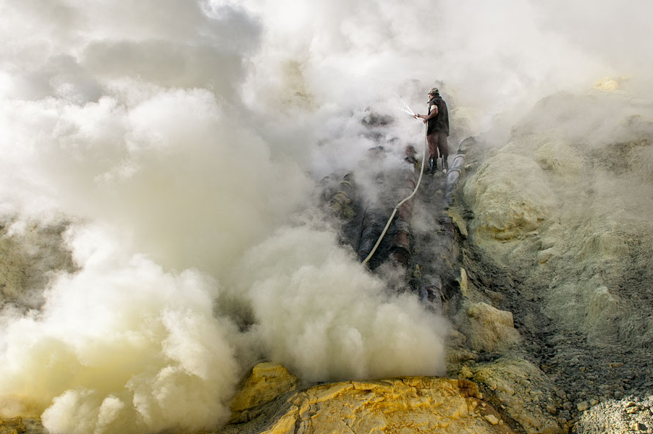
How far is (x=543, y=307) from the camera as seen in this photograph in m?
4.89

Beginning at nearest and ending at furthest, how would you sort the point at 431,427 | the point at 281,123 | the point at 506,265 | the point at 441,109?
the point at 431,427
the point at 506,265
the point at 441,109
the point at 281,123

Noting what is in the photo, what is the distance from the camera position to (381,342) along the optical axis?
3.85 meters

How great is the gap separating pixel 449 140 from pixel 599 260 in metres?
6.58

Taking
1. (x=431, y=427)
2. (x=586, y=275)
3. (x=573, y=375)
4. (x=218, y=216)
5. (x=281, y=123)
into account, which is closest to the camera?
(x=431, y=427)

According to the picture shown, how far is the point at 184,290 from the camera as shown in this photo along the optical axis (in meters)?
4.52

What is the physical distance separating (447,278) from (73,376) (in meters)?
4.50

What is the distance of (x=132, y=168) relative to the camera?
607 centimetres

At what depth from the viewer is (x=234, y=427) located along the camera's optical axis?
132 inches

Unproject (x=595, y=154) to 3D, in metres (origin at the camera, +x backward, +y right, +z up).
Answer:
(-6.38, 4.34, 1.01)

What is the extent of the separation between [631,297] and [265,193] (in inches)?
233

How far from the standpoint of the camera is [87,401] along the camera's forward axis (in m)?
3.30

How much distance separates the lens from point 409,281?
5.41 m

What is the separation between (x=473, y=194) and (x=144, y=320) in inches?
218

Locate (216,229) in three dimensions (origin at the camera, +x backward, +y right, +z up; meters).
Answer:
(-6.50, -1.88, -0.22)

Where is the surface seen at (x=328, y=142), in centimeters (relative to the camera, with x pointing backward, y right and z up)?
(-1087, 4, 210)

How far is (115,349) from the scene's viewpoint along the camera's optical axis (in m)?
3.69

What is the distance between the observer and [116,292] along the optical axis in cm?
416

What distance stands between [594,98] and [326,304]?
673 centimetres

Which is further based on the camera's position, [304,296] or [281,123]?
[281,123]

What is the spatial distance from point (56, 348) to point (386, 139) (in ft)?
28.3

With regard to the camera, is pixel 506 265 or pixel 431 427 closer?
pixel 431 427

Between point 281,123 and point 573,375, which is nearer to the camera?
point 573,375
